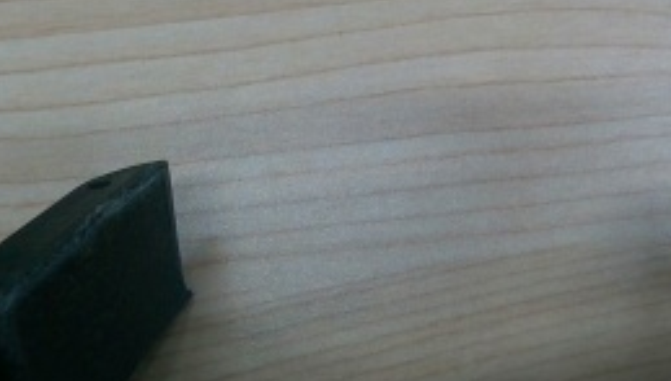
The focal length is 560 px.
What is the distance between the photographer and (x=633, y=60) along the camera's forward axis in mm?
110

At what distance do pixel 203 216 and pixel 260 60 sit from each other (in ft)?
0.114

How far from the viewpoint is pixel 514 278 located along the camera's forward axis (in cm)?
9.5

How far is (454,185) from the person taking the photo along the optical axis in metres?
0.103

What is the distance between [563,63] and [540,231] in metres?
0.038

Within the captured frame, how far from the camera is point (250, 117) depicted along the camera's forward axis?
0.369 ft

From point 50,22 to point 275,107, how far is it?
55 mm

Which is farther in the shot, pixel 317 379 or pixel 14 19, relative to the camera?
pixel 14 19

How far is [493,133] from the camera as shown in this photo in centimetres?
10.6

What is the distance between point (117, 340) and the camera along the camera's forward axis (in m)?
0.074

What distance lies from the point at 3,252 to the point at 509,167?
0.079 m

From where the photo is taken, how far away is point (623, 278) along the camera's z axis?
0.093 metres

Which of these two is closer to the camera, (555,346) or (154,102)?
(555,346)

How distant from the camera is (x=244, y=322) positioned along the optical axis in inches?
3.81

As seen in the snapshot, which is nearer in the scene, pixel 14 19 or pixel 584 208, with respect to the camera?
pixel 584 208

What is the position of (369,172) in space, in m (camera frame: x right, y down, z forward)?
(0.007, -0.003, 0.106)

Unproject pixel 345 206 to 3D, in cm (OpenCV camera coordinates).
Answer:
(0.2, 0.3, 10.3)

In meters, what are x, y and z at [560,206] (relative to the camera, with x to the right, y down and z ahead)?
(0.041, 0.003, 0.099)

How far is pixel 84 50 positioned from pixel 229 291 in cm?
6.2

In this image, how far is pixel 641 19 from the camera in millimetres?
114
